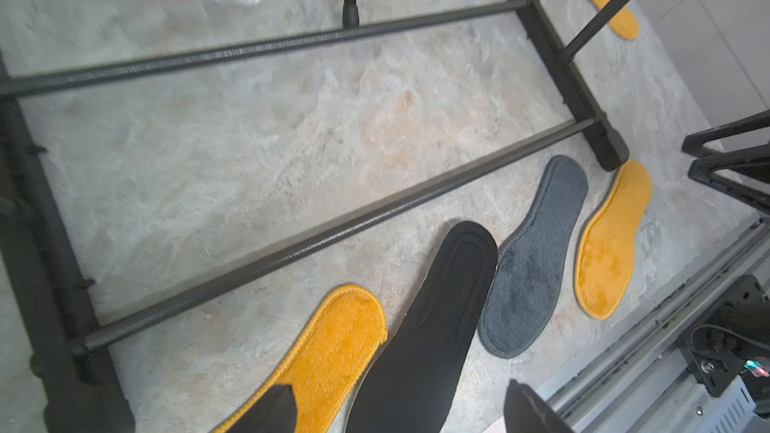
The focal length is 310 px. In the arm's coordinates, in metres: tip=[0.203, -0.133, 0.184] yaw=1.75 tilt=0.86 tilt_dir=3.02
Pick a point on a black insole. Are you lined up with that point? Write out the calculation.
Black insole: pixel (403, 400)
Spot straight below the gripper: (335, 359)
Offset right in the image ≈ 0.057 m
Offset up in the image ≈ -0.031 m
Image right, in the arm's axes = (cos(yaw), sin(yaw)) = (cos(1.75), sin(1.75)) = (-0.178, 0.984)
Image up, in the arm's axes = (-sin(yaw), cos(yaw)) = (-0.984, -0.178)
Move = offset right * image right + offset up * image up = 0.057 * (-0.178, 0.984) + (-0.031) * (-0.984, -0.178) = (0.020, 0.062) m
Target = tip + move = (0.203, -0.133) + (0.020, 0.062) = (0.223, -0.071) m
Distance to move = sqrt(0.020^2 + 0.062^2) = 0.065 m
Lined up (within 0.02 m)? 0.065 >= 0.02, so no
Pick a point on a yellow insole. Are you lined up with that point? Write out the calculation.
Yellow insole: pixel (607, 246)
Spot straight below the gripper: (335, 359)
Offset right in the image ≈ 0.325 m
Offset up in the image ≈ 0.113 m
Image right, in the arm's axes = (cos(yaw), sin(yaw)) = (cos(1.75), sin(1.75)) = (-0.178, 0.984)
Image up, in the arm's axes = (-sin(yaw), cos(yaw)) = (-0.984, -0.178)
Move = offset right * image right + offset up * image up = 0.325 * (-0.178, 0.984) + 0.113 * (-0.984, -0.178) = (-0.169, 0.300) m
Target = tip + move = (0.203, -0.133) + (-0.169, 0.300) = (0.034, 0.167) m
Distance to move = sqrt((-0.169)^2 + 0.300^2) = 0.344 m
Lined up (within 0.02 m)? 0.344 >= 0.02, so no
